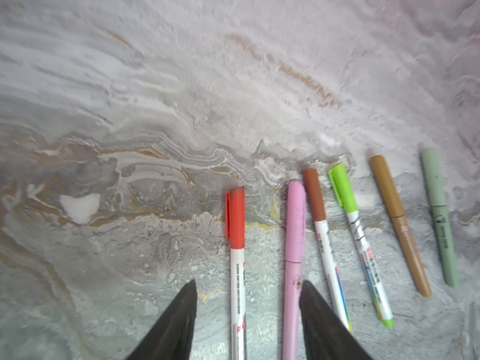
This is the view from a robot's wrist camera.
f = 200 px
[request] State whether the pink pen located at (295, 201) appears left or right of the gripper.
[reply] Confirmed: right.
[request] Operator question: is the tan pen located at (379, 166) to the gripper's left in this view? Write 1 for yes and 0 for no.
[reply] 0
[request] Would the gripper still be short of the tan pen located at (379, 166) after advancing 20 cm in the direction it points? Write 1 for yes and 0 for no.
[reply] 0
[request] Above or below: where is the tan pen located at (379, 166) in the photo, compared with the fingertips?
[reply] In the photo, the tan pen located at (379, 166) is above the fingertips.
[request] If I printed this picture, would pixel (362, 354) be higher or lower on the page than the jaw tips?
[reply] In the picture, pixel (362, 354) appears lower than the jaw tips.
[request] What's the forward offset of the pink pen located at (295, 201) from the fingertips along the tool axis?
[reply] I'd say 0.073 m.
